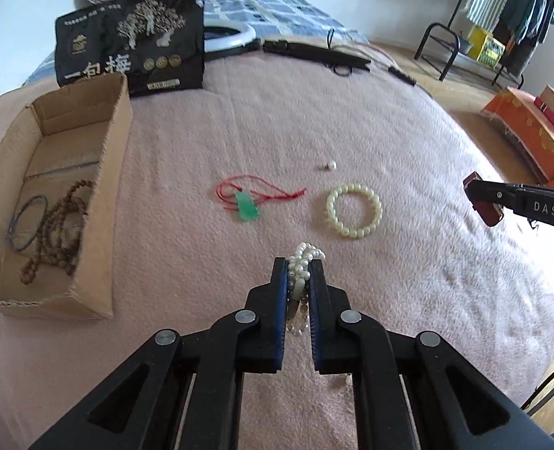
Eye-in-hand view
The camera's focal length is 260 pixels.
Of the surface at <359, 290> and the surface at <363, 148>, the more distant from the viewpoint is the surface at <363, 148>.
In the depth comparison of the surface at <317, 135> and the surface at <130, 386>, the closer one is the surface at <130, 386>.
Measured point to point, the surface at <317, 135> and the surface at <401, 14> are 195.6 centimeters apart.
The surface at <401, 14> lies at roughly 127.6 centimeters from the camera.
